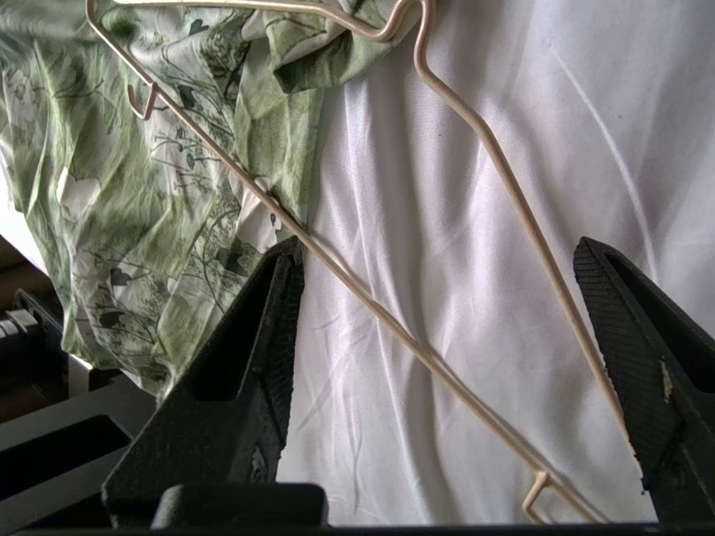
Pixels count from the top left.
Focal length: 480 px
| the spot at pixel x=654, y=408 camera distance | 7.9 centimetres. |
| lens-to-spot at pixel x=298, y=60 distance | 18.7 centimetres. |
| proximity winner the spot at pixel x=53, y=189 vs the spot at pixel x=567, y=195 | The spot at pixel x=567, y=195. |
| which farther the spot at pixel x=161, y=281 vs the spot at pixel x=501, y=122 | The spot at pixel x=161, y=281. |
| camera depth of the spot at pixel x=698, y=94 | 11.3 centimetres. |
